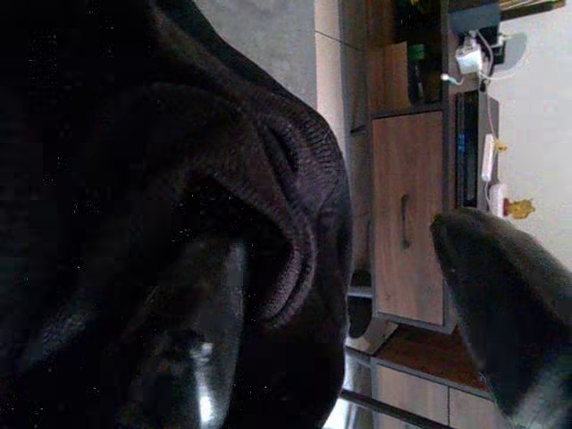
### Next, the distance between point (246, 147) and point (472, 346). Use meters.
0.06

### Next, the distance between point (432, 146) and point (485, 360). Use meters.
0.91

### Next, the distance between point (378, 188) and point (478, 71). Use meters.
0.40

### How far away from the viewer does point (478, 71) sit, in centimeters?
93

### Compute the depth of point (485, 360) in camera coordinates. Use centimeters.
7

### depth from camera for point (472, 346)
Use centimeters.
8

